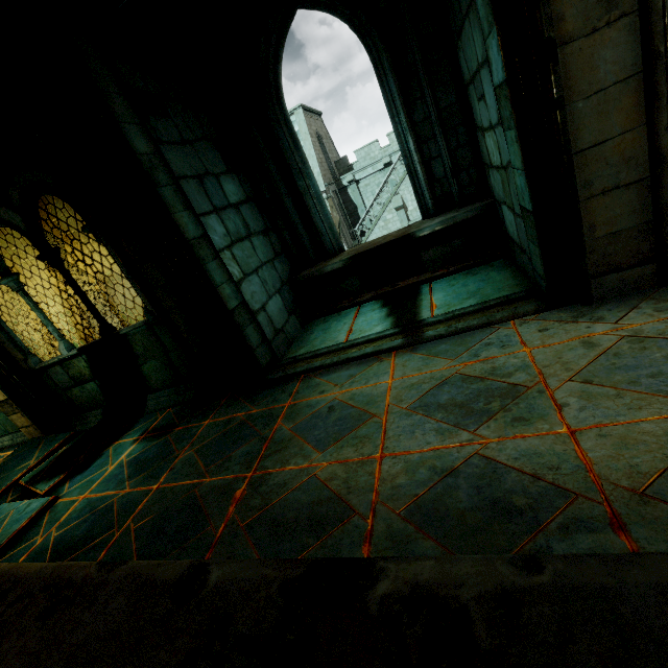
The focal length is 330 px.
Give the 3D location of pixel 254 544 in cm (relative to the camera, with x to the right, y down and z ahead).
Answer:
(-50, 130, 207)

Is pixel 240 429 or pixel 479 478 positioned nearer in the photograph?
pixel 479 478

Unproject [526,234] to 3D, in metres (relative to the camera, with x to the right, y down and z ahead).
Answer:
(1.81, -0.94, 3.14)

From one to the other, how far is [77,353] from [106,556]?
3.59 metres

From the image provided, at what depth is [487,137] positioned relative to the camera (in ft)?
11.3

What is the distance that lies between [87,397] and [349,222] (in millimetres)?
27444

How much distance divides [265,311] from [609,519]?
3796 millimetres

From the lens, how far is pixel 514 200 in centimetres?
313

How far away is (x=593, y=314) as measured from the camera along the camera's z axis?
263 cm

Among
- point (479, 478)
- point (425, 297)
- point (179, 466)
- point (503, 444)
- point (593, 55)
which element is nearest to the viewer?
point (479, 478)

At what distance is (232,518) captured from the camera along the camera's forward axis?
92.6 inches

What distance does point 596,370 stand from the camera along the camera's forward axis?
7.02ft

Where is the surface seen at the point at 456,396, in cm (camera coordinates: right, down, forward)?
(91, 46, 247)

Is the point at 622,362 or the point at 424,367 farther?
the point at 424,367

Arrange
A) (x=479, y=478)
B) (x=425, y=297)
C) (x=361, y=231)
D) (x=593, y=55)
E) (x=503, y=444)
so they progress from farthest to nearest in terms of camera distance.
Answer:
(x=361, y=231), (x=425, y=297), (x=593, y=55), (x=503, y=444), (x=479, y=478)

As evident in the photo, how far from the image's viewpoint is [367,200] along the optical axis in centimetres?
2948

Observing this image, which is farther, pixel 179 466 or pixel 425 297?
pixel 425 297

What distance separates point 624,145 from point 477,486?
246cm

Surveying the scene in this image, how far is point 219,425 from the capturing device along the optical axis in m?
3.66

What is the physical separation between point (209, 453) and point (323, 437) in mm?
1275

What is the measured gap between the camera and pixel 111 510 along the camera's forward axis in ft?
10.1

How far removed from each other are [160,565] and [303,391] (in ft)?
8.60

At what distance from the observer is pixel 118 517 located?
2.94 m
